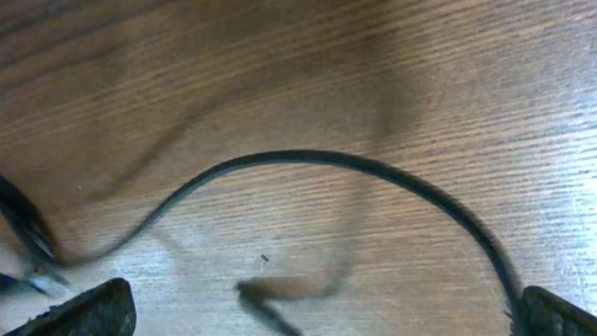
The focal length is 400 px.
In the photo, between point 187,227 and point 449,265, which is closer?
point 449,265

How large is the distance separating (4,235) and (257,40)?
21.2cm

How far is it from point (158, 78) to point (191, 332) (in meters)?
0.149

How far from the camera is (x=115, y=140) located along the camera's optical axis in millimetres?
183

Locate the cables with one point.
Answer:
[309, 158]

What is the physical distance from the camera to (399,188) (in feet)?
0.479

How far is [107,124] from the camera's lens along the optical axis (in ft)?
0.589

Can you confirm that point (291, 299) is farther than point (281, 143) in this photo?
Yes

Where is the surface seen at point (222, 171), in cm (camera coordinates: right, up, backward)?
(-3.1, -0.1, -17.0)

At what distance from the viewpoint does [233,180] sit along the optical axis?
0.559 ft

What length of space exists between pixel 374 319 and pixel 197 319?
101 millimetres

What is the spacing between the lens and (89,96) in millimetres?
175

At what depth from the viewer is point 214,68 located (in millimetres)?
148

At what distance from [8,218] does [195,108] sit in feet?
0.512

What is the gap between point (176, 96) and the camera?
0.526 ft

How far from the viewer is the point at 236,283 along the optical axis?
201 mm

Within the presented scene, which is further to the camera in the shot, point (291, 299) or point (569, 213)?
point (291, 299)

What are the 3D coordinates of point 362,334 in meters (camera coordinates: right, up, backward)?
(0.031, -0.078, -0.189)
